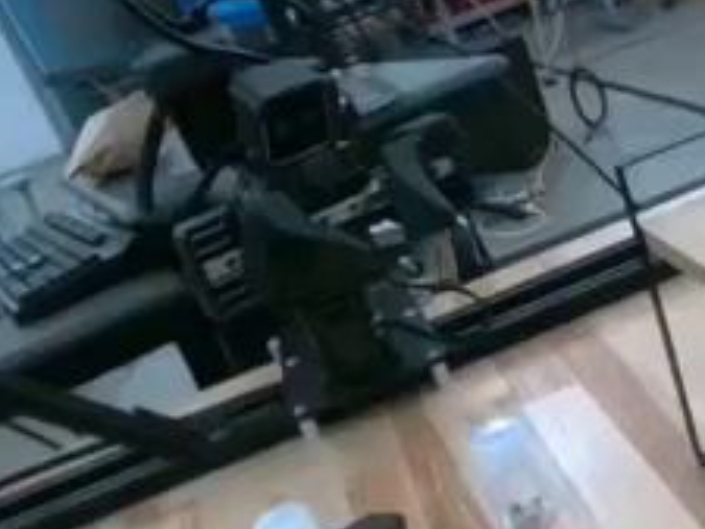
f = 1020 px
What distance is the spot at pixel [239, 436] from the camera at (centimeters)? approximately 84.3 cm
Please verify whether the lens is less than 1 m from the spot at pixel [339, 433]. yes
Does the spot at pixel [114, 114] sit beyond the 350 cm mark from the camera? no
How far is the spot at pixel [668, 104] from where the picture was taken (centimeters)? approximately 408.3 cm
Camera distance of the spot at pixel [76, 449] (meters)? approximately 0.959 m
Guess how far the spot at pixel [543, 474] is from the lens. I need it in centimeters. approximately 58.9 cm
